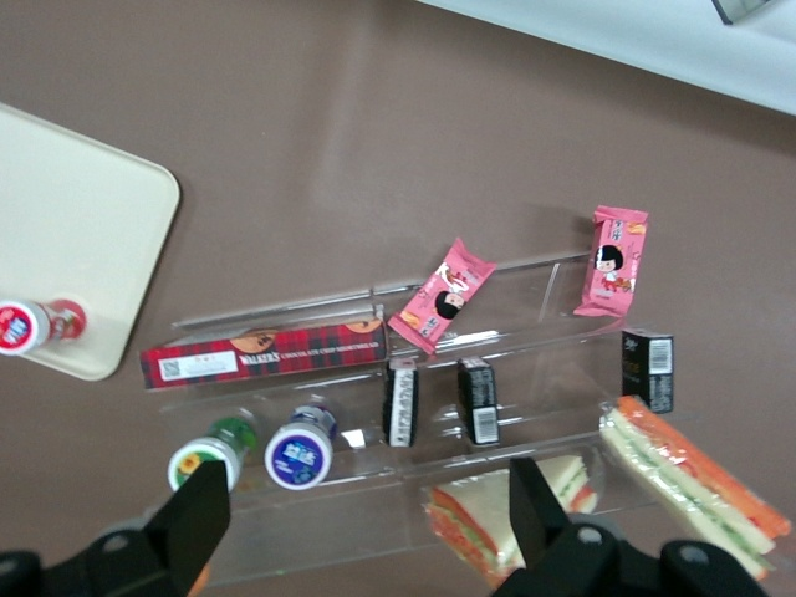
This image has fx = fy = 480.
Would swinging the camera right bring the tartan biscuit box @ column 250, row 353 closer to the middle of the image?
no
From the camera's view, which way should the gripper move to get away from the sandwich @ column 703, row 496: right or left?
left
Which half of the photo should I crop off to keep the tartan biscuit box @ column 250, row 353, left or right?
right
